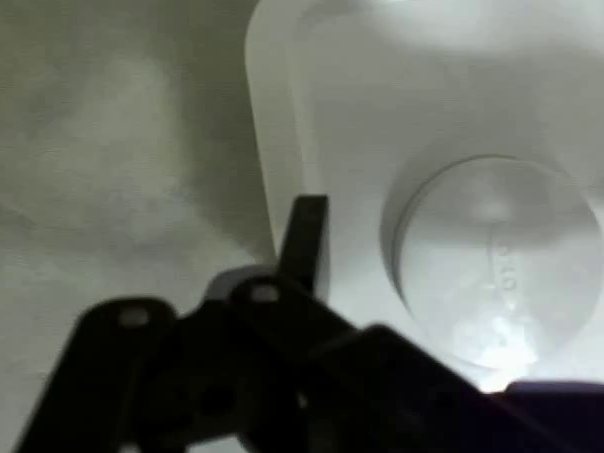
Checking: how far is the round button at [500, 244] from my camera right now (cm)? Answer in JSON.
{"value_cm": 18.0}
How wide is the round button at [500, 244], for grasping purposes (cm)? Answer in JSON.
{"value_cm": 5.2}
